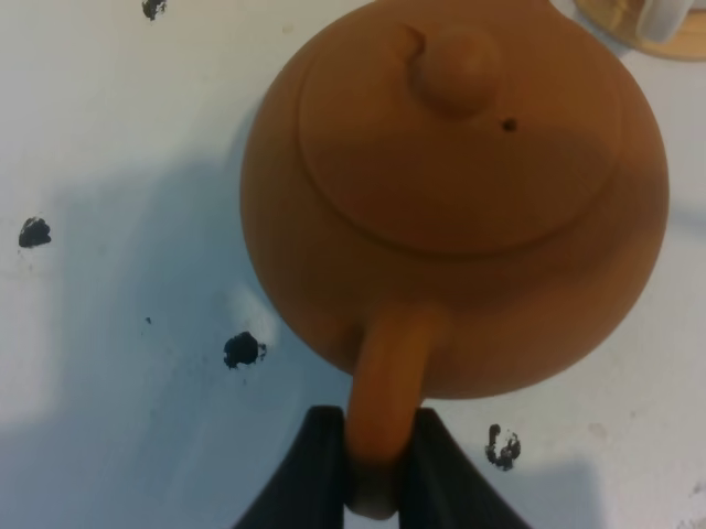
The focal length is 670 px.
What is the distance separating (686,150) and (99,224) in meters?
0.162

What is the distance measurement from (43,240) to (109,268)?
22mm

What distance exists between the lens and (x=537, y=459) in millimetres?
167

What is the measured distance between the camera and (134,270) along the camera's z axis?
0.186m

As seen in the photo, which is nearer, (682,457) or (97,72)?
(682,457)

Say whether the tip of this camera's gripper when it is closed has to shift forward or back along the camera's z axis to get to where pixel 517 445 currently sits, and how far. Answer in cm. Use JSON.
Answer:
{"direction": "forward", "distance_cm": 4.4}

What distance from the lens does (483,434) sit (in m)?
0.169

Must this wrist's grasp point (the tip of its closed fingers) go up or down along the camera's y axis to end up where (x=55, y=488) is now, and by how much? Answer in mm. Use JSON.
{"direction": "down", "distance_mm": 27}

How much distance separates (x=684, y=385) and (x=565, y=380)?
1.13 inches

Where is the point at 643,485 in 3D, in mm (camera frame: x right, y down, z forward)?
(69, 53, 164)

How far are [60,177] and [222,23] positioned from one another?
65mm

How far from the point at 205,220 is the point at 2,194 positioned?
60 mm

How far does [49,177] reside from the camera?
19.4 cm

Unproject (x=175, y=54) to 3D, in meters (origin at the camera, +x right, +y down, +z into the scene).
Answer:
(-0.054, -0.063, 0.199)

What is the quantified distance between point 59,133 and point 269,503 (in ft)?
0.493

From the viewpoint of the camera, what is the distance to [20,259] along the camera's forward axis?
0.190m

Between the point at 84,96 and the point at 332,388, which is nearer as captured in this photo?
the point at 332,388

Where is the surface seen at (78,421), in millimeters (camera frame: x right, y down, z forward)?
(-74, 40, 178)

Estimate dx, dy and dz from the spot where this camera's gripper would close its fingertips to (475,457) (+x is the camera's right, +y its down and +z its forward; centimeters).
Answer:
(2.6, 1.7, 4.5)

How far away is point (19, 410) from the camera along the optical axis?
18.0 centimetres

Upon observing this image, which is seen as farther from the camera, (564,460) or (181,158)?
(181,158)

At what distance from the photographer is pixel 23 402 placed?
180mm

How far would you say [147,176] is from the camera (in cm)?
19.2

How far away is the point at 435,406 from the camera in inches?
6.71

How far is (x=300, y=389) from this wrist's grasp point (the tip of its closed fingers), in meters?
0.055
